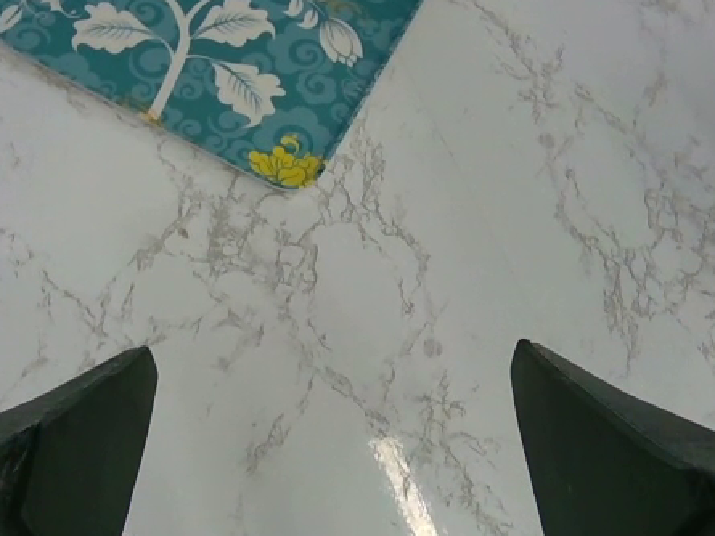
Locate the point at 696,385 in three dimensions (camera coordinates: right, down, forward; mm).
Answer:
(238, 83, 444)

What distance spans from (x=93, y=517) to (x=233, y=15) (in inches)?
16.60

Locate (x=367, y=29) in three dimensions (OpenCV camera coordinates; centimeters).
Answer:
(0.7, -18.2, 48.2)

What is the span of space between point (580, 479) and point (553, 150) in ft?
1.36

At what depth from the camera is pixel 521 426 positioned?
0.14 metres

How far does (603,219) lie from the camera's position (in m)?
0.47

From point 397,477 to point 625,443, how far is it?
30.6 cm

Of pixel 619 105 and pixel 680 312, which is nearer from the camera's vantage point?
pixel 680 312

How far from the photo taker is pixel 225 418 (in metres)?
0.37

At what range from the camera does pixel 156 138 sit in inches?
16.48

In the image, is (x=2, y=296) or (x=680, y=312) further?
(x=680, y=312)

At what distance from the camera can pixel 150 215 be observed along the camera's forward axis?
0.40m

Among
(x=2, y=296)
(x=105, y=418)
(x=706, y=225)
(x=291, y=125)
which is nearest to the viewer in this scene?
(x=105, y=418)

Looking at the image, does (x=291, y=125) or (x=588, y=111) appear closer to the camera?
(x=291, y=125)

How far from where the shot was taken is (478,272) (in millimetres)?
437

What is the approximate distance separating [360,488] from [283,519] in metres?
0.05

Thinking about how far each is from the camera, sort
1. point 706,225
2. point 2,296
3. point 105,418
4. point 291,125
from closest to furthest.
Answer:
1. point 105,418
2. point 2,296
3. point 291,125
4. point 706,225

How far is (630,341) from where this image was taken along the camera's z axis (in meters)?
0.45

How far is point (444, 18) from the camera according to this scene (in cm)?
50.8

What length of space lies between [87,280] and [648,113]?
0.45m

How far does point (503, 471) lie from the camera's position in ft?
1.29

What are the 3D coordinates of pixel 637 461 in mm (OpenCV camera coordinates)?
(38, 27, 86)
